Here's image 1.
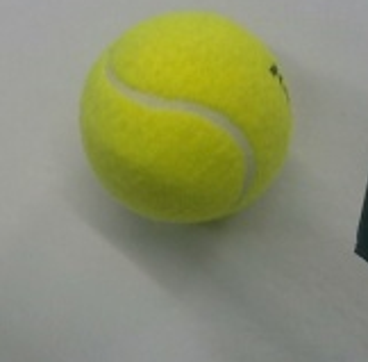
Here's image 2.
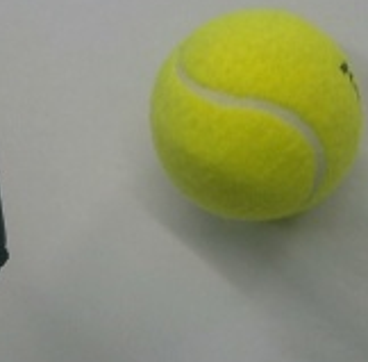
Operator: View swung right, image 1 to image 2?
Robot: No.
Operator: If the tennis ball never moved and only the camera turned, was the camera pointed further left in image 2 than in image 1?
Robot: Yes.
